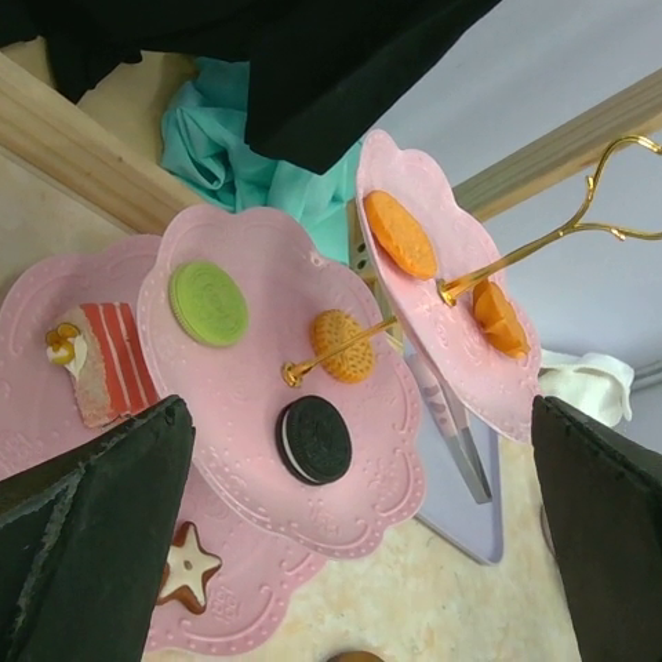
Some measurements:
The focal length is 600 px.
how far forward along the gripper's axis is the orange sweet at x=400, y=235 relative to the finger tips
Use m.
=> It's 0.104 meters.
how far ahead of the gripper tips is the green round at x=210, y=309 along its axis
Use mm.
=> Approx. 113 millimeters.
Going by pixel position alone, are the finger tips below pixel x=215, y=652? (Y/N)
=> N.
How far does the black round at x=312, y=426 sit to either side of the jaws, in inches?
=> Just about 1.0 inches left.
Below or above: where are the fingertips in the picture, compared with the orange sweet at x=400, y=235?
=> In the picture, the fingertips are below the orange sweet at x=400, y=235.
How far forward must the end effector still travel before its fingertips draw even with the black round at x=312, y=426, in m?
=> About 0.077 meters.
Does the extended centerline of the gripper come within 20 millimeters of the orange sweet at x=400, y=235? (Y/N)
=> N
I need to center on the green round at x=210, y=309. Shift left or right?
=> Left, no doubt.
